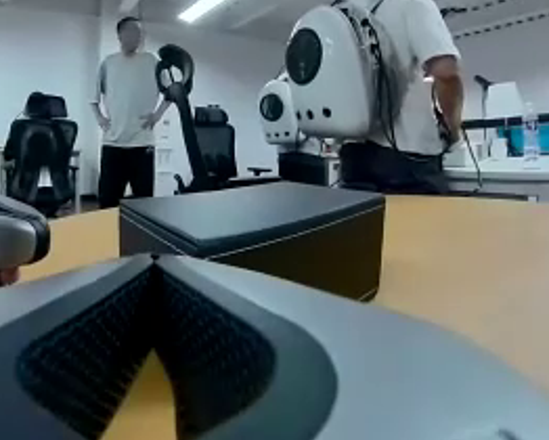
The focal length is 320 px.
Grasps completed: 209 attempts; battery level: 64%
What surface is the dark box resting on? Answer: It is resting on a yellowish-tan tabletop.
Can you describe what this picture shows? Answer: A grey gripper is in front of a dark box on a tabletop, with two people in light shirts, office chairs and white rounded equipment in the room behind.
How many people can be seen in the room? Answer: Two people
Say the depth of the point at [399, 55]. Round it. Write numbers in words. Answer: Ninety-three centimetres.
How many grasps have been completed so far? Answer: 209 grasp attempts have been completed.
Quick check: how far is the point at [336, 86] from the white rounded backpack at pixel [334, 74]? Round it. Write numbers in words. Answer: Four centimetres.
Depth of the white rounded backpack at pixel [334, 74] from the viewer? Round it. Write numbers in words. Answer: Ninety centimetres.
